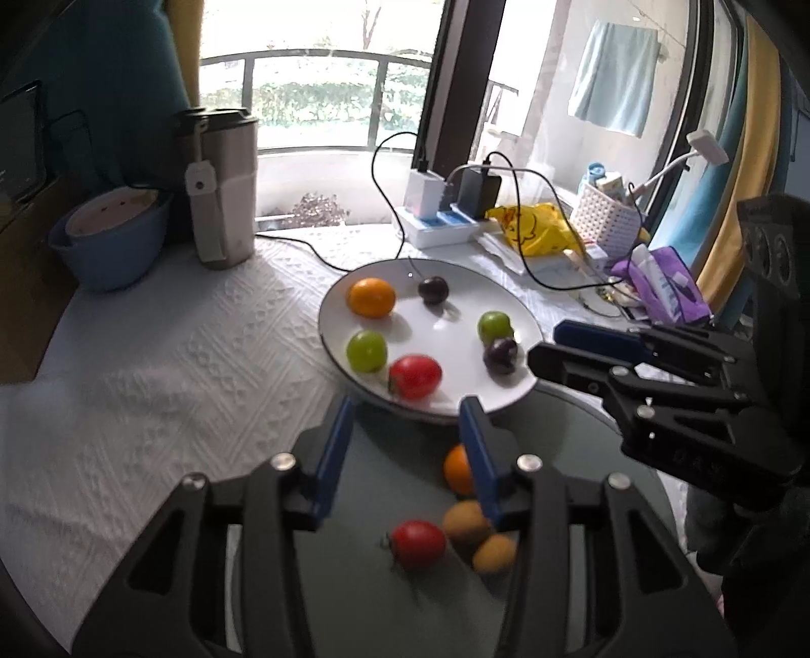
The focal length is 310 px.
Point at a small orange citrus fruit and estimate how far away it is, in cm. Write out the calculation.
Position in the image: (371, 297)
Endpoints: (346, 298), (396, 298)
Apparent span = 396 - 346 = 50 px
True span ≈ 4.1 cm
Distance = focal length · true span / apparent span = 310 · 4.1 / 50 = 25.4 cm
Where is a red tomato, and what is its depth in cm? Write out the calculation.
Position in the image: (415, 376)
Endpoints: (388, 378), (441, 378)
Apparent span = 441 - 388 = 53 px
True span ≈ 3.4 cm
Distance = focal length · true span / apparent span = 310 · 3.4 / 53 = 19.9 cm
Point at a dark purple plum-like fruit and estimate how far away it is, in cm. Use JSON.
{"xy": [500, 356], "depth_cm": 21.9}
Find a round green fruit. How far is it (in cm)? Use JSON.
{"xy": [366, 351], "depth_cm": 20.3}
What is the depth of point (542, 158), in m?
1.880
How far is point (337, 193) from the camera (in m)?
1.637
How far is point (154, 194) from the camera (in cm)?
23.0
